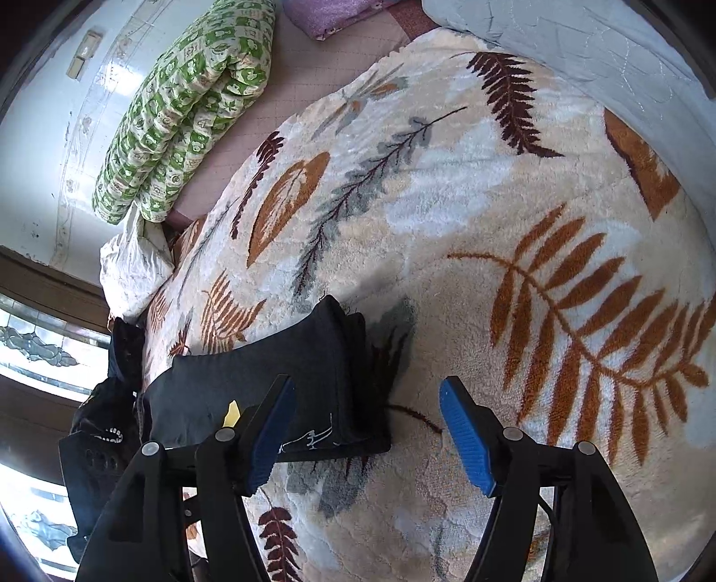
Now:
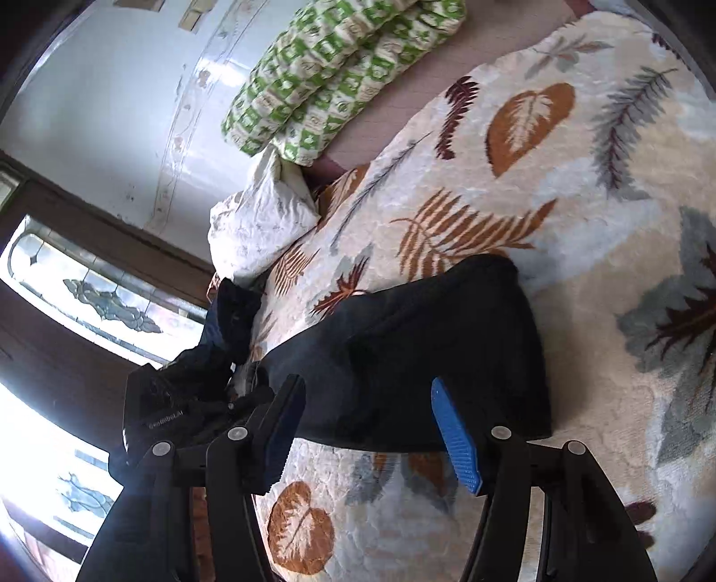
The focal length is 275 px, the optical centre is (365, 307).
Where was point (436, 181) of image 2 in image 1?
[224, 260]
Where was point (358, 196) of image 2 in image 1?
[194, 253]
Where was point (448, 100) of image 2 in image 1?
[258, 158]
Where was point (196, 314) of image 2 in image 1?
[103, 341]
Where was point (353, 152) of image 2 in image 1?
[194, 206]
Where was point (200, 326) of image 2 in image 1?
[107, 355]
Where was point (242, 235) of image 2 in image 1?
[122, 284]
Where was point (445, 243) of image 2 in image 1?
[218, 321]
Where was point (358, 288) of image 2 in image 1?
[186, 344]
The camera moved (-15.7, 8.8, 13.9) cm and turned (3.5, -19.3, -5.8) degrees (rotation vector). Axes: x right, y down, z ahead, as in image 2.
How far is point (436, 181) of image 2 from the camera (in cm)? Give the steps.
In image 1: (224, 260)
Lens distortion: too large to triangulate
Estimated depth: about 29.5 cm
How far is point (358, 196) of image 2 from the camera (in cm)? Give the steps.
In image 1: (194, 253)
Lens distortion: too large to triangulate
Estimated depth: about 45.8 cm
